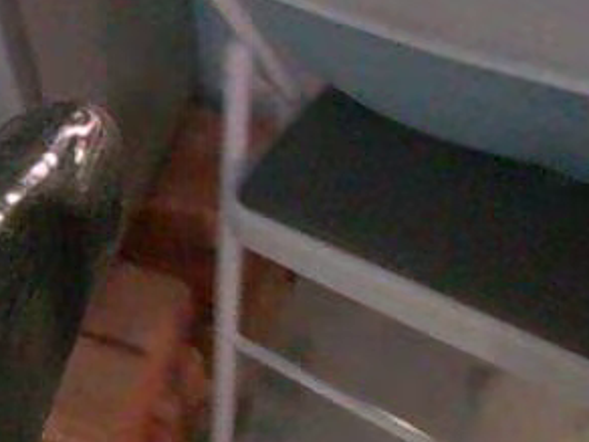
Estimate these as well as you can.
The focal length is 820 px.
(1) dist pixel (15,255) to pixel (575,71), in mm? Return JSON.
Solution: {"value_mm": 423}
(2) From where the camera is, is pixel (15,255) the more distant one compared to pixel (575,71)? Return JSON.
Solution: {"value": false}
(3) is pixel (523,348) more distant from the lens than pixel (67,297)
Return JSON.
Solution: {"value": true}
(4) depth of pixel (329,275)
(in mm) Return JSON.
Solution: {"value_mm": 643}
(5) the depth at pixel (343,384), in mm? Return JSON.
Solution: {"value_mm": 1045}
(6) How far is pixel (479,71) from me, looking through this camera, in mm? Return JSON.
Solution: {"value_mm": 503}
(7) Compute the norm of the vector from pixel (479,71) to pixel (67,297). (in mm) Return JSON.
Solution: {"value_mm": 451}
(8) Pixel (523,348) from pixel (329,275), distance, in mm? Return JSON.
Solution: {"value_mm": 155}
